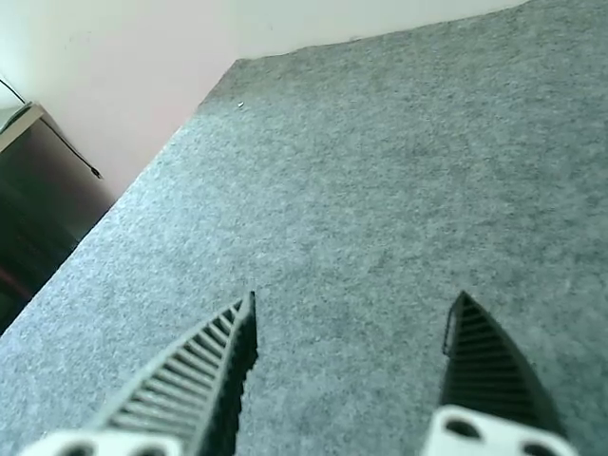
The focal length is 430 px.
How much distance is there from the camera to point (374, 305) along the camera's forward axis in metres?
0.245

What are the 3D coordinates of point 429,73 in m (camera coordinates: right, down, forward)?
(0.111, -0.134, 0.373)

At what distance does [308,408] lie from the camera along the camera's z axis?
0.220 metres

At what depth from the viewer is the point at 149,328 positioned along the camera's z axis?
0.301 meters

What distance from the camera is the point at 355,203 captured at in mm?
304

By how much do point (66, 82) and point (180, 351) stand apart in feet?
2.611

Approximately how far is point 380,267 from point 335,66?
26.7cm

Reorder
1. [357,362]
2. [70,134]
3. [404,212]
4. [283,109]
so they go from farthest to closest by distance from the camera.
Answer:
[70,134] → [283,109] → [404,212] → [357,362]

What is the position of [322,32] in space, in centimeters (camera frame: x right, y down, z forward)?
(2.4, -21.9, 48.3)

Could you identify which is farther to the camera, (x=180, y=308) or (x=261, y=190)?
(x=261, y=190)

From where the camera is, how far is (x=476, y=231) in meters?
0.251

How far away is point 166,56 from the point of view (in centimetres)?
60.4

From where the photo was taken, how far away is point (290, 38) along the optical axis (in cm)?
50.5

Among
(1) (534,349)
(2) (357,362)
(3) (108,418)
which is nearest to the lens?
(3) (108,418)

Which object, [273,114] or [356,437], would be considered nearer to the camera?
[356,437]

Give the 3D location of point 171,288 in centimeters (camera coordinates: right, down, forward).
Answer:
(-9.7, 4.5, 31.9)

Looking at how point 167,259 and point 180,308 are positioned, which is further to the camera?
point 167,259

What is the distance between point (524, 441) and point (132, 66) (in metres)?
0.702

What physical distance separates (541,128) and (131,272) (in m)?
0.322

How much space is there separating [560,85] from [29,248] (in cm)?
95.1

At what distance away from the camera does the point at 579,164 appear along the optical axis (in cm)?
25.5

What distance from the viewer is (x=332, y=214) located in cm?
30.5

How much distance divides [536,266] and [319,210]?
5.69 inches
